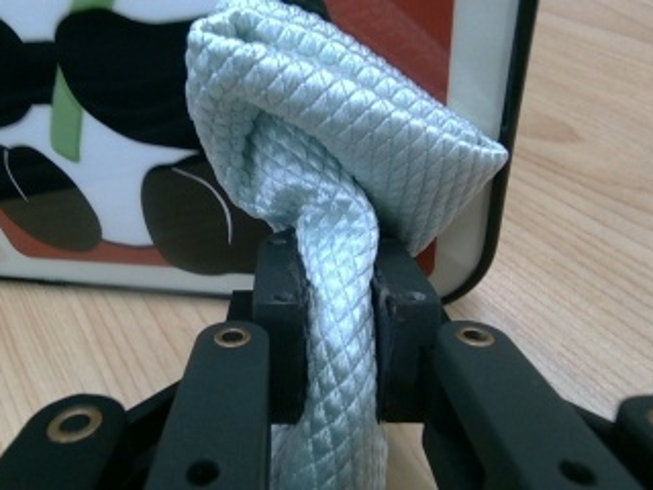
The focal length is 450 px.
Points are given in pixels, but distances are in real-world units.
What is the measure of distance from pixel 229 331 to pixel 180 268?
80 mm

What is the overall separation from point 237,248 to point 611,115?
13.4 cm

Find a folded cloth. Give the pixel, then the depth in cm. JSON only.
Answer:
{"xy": [339, 154], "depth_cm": 8.0}

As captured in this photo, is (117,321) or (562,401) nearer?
(562,401)

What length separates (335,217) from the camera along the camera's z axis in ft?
0.278

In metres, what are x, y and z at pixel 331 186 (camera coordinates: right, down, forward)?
(0.001, -0.011, 0.084)

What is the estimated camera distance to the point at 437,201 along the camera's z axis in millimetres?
86

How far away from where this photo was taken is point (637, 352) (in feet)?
0.398

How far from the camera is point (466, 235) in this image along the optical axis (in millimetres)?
96

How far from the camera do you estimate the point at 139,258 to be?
0.142 metres

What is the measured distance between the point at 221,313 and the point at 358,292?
0.080 meters

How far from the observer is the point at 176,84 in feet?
0.324

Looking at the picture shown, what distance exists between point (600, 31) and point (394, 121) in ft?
0.503

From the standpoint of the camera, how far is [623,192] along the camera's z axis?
144 millimetres

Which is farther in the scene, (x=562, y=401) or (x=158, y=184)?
(x=158, y=184)

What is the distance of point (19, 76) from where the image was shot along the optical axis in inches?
4.04

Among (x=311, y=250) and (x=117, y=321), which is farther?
(x=117, y=321)

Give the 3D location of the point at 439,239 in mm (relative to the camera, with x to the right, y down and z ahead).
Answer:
(24, -1, 98)
